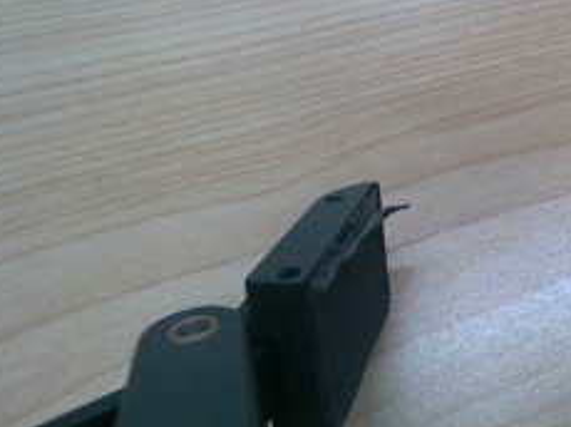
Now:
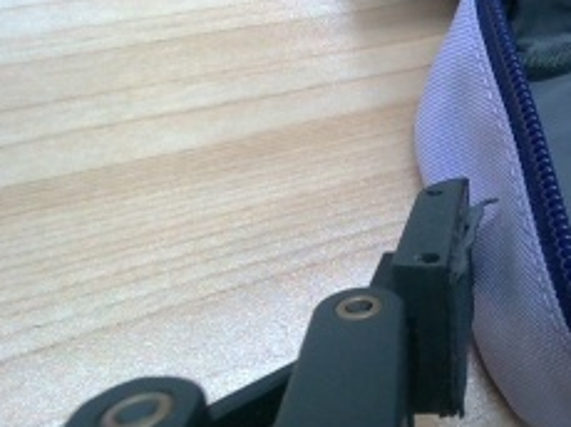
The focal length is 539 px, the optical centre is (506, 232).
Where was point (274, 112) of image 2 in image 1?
out of view
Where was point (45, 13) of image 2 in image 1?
out of view
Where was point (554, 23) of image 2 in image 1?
out of view
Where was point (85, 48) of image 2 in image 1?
out of view
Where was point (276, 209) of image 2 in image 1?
out of view
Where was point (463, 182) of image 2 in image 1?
on the gripper
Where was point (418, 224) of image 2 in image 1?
on the gripper
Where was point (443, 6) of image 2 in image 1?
out of view
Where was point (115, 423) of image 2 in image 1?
on the gripper
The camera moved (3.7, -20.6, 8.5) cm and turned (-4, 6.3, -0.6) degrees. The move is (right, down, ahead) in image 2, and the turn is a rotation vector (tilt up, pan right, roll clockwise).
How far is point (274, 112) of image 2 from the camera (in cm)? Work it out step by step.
In image 1: out of view, so can't triangulate
Estimated depth ≈ 12.9 cm
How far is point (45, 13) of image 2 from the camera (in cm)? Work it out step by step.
In image 1: out of view, so can't triangulate
Estimated depth ≈ 12.8 cm
